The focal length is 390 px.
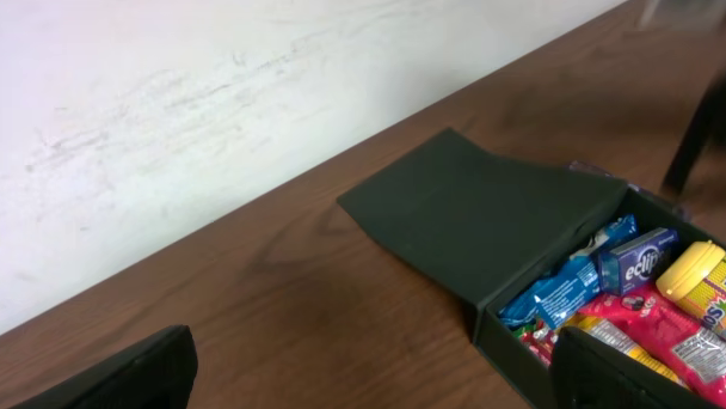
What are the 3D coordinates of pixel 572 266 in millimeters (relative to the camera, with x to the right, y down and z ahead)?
(195, 57, 355)

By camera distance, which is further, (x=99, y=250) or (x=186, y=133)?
(x=99, y=250)

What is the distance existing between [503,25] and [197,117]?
18.59 inches

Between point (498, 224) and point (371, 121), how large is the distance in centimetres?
26.6

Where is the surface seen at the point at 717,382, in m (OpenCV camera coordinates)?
(0.263, 0.132, 0.280)

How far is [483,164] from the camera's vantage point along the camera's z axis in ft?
1.635

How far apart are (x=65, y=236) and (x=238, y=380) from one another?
0.267 meters

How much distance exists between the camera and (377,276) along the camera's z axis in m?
0.433

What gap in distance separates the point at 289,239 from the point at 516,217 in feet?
0.873

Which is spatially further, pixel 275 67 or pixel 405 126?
pixel 405 126

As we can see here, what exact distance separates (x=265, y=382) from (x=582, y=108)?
0.549 m

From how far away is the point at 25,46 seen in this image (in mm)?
332

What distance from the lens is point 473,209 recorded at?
1.405ft

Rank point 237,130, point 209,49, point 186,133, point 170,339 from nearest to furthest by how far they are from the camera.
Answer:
point 170,339 → point 209,49 → point 186,133 → point 237,130

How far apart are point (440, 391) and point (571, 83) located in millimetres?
502

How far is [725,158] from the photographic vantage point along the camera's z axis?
1.516 feet

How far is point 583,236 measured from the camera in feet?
1.194

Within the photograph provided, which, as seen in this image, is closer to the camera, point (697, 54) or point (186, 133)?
point (186, 133)

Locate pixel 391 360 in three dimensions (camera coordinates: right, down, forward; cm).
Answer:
(2.7, 15.1, 37.3)

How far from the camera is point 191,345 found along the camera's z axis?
3.80 inches

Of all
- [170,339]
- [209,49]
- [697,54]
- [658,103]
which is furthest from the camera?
[697,54]

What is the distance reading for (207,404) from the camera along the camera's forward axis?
37.2 cm

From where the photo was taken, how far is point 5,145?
1.202 ft
